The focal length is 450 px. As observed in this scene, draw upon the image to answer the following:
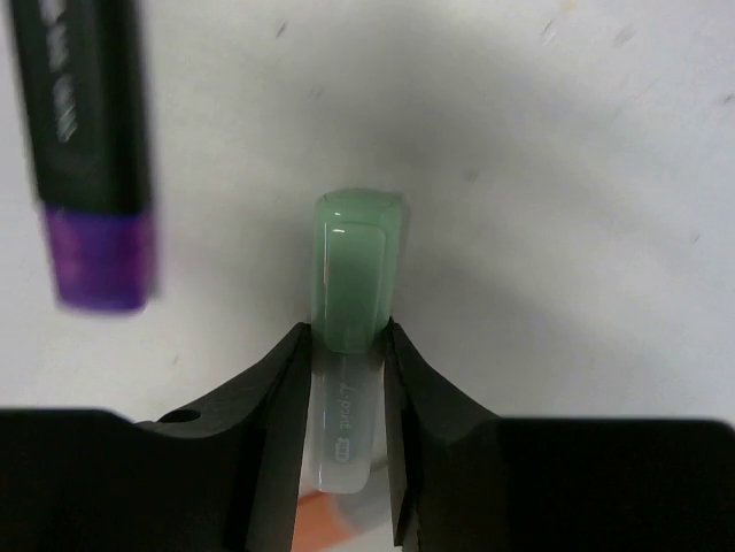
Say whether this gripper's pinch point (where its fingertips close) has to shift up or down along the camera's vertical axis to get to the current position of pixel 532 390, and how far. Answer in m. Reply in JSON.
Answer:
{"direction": "down", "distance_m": 0.024}

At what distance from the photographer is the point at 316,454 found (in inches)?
6.41

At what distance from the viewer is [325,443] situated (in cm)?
15.7

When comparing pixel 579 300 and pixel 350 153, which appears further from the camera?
pixel 579 300

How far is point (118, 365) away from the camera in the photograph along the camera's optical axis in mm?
163

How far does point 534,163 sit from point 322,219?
62mm

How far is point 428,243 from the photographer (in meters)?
0.138

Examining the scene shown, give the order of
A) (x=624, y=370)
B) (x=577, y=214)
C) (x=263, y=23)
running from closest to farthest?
(x=263, y=23)
(x=577, y=214)
(x=624, y=370)

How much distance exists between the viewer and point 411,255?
14.0cm

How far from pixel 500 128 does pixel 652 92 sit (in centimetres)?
4.0

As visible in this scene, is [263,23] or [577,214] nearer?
[263,23]

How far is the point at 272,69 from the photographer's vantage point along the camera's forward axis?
4.46 inches

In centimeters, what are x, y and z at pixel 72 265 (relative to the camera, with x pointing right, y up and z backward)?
(-8.3, 0.5, -12.5)

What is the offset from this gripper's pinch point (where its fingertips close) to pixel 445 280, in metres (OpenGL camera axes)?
(0.031, 0.017, 0.005)

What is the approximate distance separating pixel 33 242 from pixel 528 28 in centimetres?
15.4

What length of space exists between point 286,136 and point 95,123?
4.6cm

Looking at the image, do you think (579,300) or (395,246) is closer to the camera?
(395,246)

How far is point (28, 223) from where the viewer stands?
0.135 meters

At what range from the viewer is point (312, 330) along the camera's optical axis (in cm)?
13.6

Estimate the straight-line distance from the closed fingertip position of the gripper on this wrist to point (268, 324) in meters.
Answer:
0.028

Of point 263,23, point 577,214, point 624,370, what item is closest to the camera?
point 263,23

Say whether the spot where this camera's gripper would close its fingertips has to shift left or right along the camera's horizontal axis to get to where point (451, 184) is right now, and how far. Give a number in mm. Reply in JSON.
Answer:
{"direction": "right", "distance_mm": 30}

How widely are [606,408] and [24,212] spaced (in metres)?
0.211

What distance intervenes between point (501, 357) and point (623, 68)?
9.5 centimetres

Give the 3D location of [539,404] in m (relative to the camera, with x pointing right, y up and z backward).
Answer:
(0.066, -0.047, -0.172)

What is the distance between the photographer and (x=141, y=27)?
4.25 inches

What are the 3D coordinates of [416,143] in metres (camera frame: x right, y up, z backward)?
(0.013, 0.038, -0.123)
